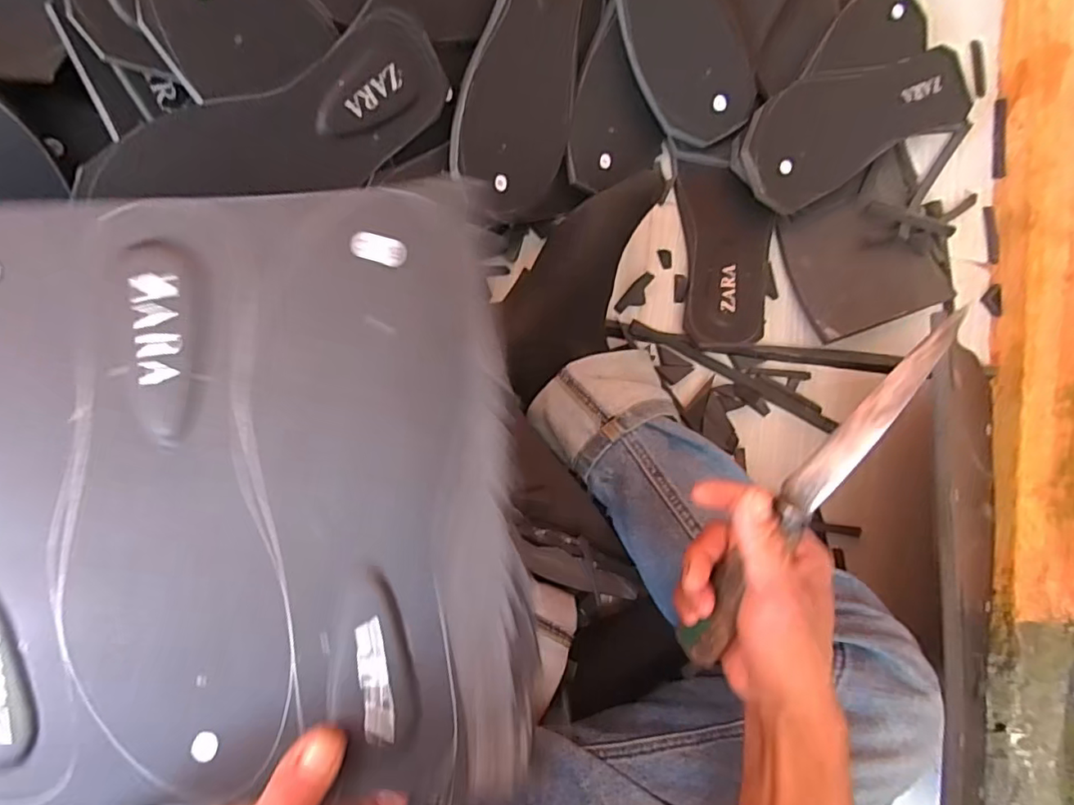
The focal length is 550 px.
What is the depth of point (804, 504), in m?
0.274
